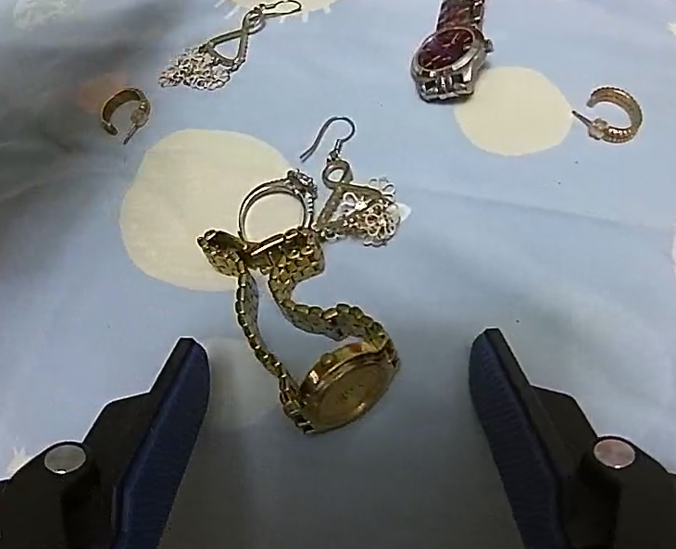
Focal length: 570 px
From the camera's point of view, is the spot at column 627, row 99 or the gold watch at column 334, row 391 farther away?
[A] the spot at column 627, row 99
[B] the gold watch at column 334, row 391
A
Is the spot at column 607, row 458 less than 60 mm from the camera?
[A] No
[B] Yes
A
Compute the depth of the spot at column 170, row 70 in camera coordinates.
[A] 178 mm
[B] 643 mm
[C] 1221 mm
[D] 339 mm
A
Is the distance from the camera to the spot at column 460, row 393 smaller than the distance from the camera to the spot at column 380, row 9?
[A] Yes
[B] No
A
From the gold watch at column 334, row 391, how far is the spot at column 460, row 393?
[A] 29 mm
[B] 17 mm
A
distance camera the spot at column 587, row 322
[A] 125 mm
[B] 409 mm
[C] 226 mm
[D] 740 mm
A
